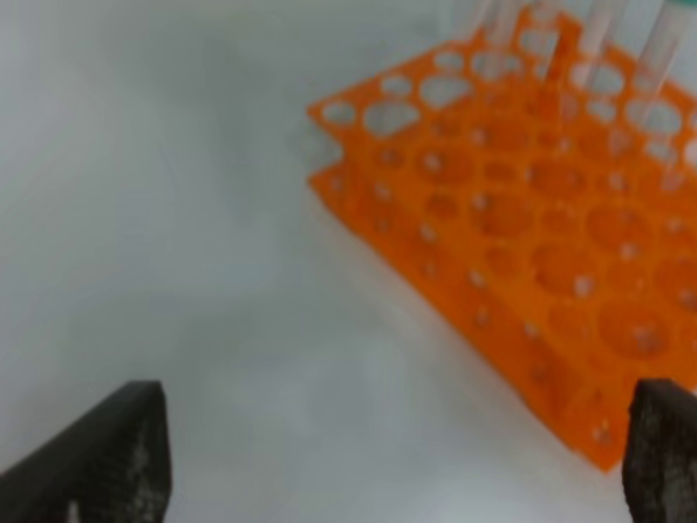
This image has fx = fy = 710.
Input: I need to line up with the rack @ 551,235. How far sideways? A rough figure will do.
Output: Right: 3 inches
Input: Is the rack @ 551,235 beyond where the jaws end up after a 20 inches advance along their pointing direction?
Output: No
